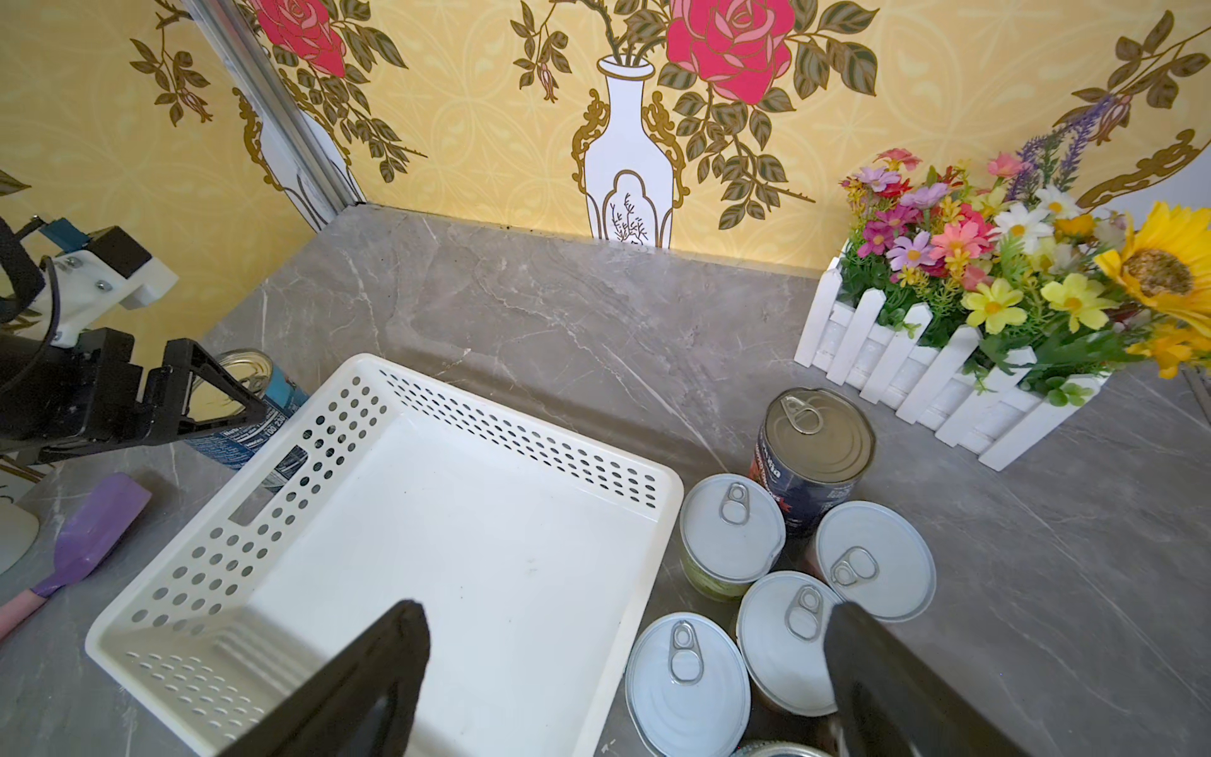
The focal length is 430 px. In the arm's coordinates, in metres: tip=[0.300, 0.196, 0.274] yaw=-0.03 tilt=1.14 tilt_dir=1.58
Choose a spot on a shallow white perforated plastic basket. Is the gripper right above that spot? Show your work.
Shallow white perforated plastic basket: pixel (448, 503)
Spot straight below the gripper: (646, 702)
Error right in the image ≈ -0.184 m
Error up in the image ≈ 0.147 m
Image right, in the arm's axes = (cos(yaw), sin(yaw)) = (cos(-0.03), sin(-0.03)) = (1.000, -0.030)
Image up, in the arm's axes = (-sin(yaw), cos(yaw)) = (0.030, 1.000)
Move = error right × image right + error up × image up = -0.184 × (1.000, -0.030) + 0.147 × (0.030, 1.000) = (-0.180, 0.153) m
Goal = tip + move = (0.300, 0.196) + (-0.180, 0.153) = (0.120, 0.349) m
Length of the move = √((-0.180)² + 0.153²) = 0.236 m
Lined up (within 0.02 m)? 0.236 ≥ 0.02, so no
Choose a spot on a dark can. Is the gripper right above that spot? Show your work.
Dark can: pixel (813, 455)
Spot straight below the gripper: (646, 702)
Error right in the image ≈ 0.117 m
Error up in the image ≈ 0.125 m
Image right, in the arm's axes = (cos(yaw), sin(yaw)) = (cos(-0.03), sin(-0.03)) = (1.000, -0.030)
Image up, in the arm's axes = (-sin(yaw), cos(yaw)) = (0.030, 1.000)
Move = error right × image right + error up × image up = 0.117 × (1.000, -0.030) + 0.125 × (0.030, 1.000) = (0.121, 0.121) m
Goal = tip + move = (0.300, 0.196) + (0.121, 0.121) = (0.421, 0.317) m
Length of the move = √(0.121² + 0.121²) = 0.171 m
Lined up (within 0.02 m)? 0.171 ≥ 0.02, so no
